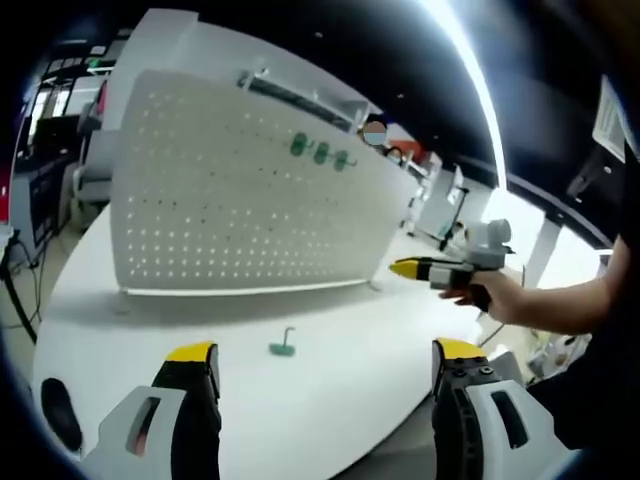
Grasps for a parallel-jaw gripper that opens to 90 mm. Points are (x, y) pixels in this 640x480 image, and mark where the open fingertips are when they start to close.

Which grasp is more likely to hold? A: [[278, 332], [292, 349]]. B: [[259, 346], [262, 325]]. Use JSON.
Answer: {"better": "A", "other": "misses"}

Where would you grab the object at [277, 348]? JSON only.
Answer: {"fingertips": [[276, 333], [291, 350]]}

